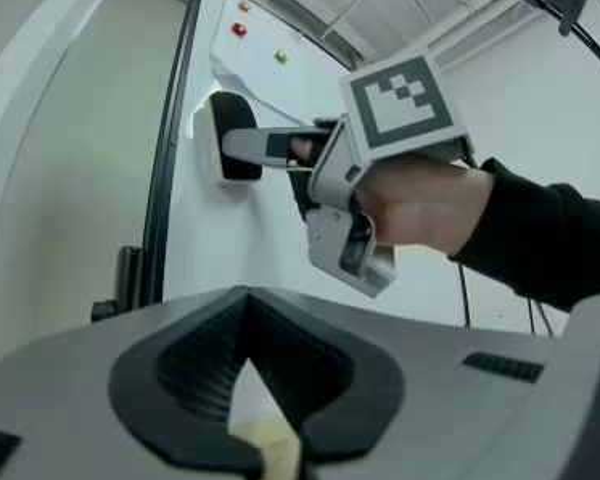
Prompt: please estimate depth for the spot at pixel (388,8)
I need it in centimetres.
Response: 132.6

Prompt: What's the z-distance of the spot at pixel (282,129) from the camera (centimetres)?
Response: 17.9

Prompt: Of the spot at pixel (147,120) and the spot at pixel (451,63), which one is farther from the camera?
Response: spot at pixel (451,63)

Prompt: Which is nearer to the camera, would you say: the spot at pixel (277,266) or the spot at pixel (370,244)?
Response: spot at pixel (370,244)

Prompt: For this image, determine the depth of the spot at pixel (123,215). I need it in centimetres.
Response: 57.6

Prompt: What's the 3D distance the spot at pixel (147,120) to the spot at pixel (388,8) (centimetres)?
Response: 195.9

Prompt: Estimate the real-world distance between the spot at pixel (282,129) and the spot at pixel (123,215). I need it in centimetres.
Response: 62.8

